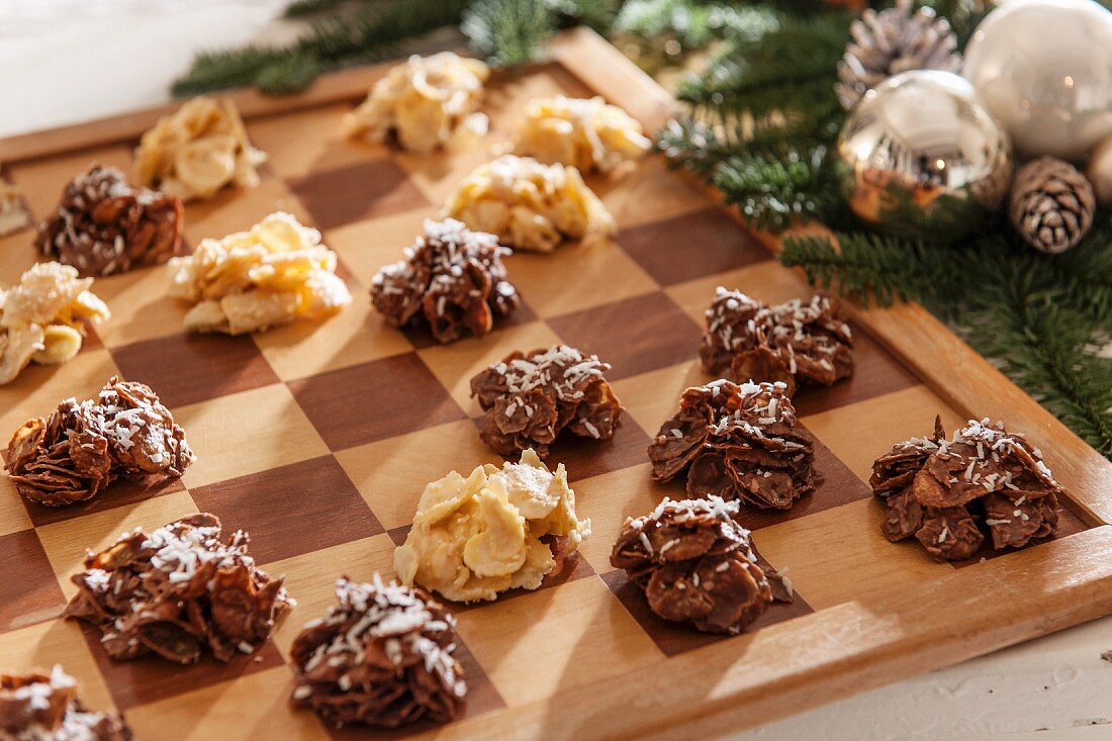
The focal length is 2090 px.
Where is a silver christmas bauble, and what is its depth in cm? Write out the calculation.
Pixel: (924, 157)
Edges: (846, 121), (1004, 195)
Size in pixels = sqrt((1004 - 846)^2 + (195 - 121)^2) = 174 px
True size ≈ 5.7 cm
Distance = focal length * true size / size in pixels = 2090 * 5.7 / 174 = 68.5 cm
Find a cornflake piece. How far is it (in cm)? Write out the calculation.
Pixel: (178, 593)
Edges: (74, 595), (291, 599)
Size in pixels = sqrt((291 - 74)^2 + (599 - 595)^2) = 217 px
True size ≈ 5.7 cm
Distance = focal length * true size / size in pixels = 2090 * 5.7 / 217 = 54.9 cm
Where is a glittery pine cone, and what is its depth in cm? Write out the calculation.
Pixel: (1051, 205)
Edges: (1040, 158), (1062, 252)
Size in pixels = sqrt((1062 - 1040)^2 + (252 - 158)^2) = 97 px
True size ≈ 3.2 cm
Distance = focal length * true size / size in pixels = 2090 * 3.2 / 97 = 68.9 cm
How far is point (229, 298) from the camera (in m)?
0.673
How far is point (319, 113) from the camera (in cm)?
82.6
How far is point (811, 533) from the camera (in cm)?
58.2
